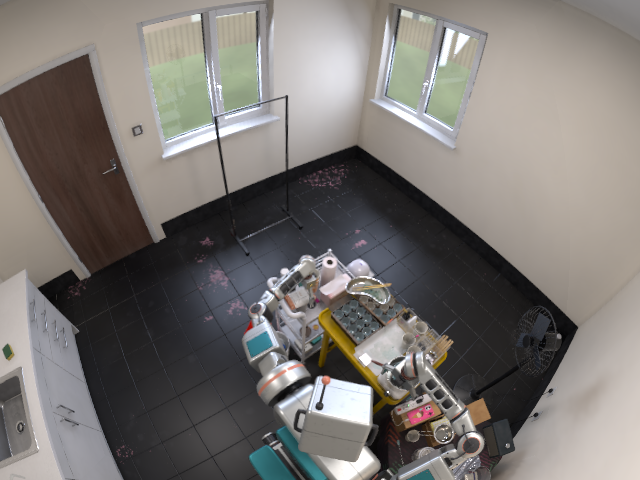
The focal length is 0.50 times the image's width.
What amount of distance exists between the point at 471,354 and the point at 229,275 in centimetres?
226.3

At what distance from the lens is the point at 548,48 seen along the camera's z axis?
164.6cm

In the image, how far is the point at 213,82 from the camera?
242.6cm

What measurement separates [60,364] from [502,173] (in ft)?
12.820

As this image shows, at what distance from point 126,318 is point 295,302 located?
5.828ft

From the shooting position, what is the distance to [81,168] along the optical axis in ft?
6.654

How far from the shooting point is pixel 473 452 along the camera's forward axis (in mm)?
767

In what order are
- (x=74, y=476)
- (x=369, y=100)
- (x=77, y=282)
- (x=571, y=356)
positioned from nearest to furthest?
(x=74, y=476) → (x=571, y=356) → (x=77, y=282) → (x=369, y=100)

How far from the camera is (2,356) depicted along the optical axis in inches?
45.69

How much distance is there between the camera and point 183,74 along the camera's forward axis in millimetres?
3609

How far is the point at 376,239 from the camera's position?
3219 mm

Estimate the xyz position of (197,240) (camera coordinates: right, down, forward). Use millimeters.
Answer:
(-1243, 5, 3071)

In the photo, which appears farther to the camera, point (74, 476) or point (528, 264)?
point (528, 264)

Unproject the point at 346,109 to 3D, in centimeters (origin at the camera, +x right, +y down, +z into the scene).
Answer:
(31.2, -153.4, 352.3)

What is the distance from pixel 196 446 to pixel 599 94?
3.828 m

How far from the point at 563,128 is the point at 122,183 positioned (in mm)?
3671

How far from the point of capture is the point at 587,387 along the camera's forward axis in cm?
132.3

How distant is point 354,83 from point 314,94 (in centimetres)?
56.4

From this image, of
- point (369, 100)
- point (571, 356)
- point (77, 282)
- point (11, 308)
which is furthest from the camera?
point (369, 100)

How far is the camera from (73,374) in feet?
5.630

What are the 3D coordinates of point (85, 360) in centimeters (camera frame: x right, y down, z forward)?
(-202.3, 103.9, 208.9)

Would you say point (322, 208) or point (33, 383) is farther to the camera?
point (322, 208)

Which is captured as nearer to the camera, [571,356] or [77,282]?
[571,356]
